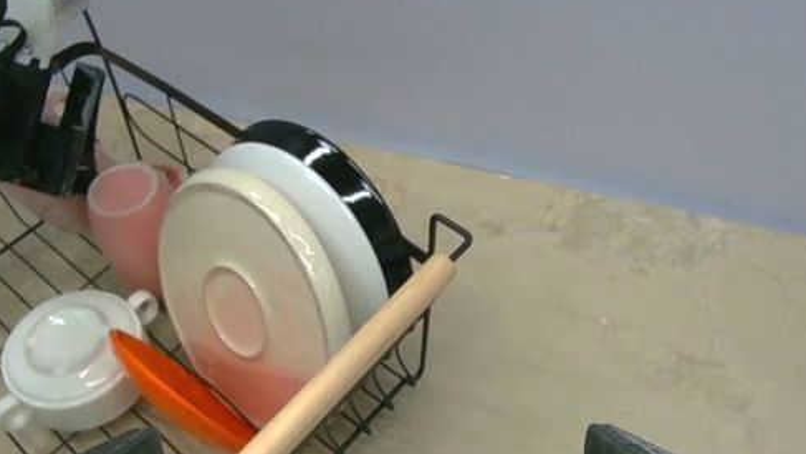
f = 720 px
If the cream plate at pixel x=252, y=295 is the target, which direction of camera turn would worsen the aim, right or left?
right
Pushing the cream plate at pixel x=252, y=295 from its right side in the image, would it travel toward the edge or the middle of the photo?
the edge
